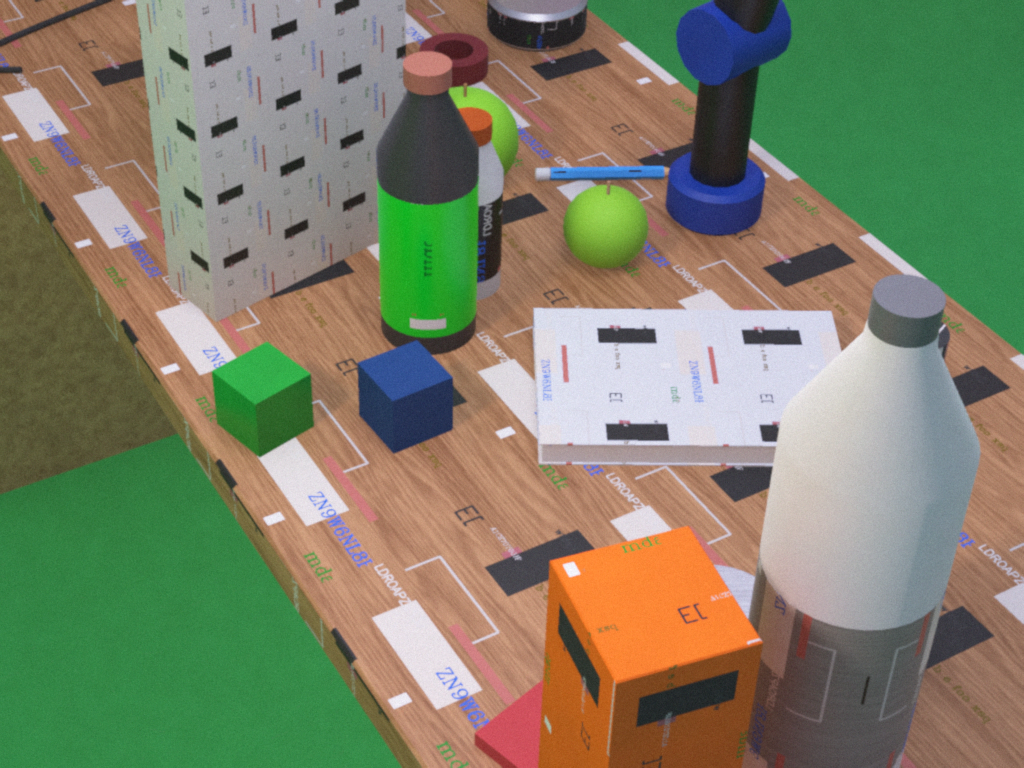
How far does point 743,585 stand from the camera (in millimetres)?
997

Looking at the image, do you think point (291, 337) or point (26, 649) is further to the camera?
point (26, 649)

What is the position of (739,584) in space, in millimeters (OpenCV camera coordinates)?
(126, 111, 998)

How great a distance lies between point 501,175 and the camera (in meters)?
1.201

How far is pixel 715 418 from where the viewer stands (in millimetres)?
1133

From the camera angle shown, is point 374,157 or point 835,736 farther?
point 374,157

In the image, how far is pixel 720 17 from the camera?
1.211 meters

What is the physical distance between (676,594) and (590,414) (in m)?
0.363

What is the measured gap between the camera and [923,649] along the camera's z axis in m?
0.842

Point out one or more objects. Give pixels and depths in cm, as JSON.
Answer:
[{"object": "cube", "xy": [263, 398], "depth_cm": 109.6}, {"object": "block", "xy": [405, 396], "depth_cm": 110.1}]

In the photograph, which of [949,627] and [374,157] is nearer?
[949,627]

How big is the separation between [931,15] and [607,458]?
2260mm

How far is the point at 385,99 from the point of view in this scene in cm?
122.9

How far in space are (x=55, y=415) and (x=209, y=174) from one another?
3.514 feet

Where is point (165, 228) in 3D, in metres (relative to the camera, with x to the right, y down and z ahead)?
(-0.234, -0.105, 1.217)

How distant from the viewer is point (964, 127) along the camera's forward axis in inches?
113.28

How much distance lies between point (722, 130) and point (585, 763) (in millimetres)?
593

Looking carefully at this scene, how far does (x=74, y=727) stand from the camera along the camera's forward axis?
1.903 meters
